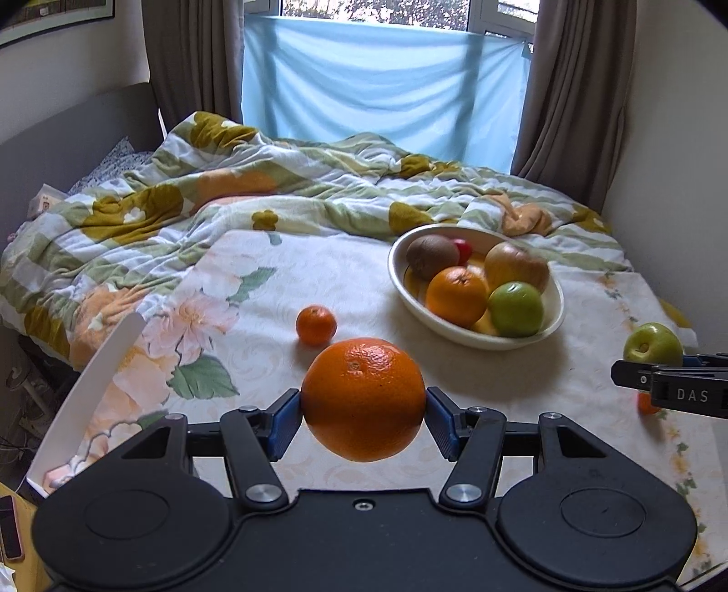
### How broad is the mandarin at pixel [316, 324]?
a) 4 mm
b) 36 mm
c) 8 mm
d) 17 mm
b

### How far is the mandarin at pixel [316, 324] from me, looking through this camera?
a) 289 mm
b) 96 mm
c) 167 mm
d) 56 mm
a

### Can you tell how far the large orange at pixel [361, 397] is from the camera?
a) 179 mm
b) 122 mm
b

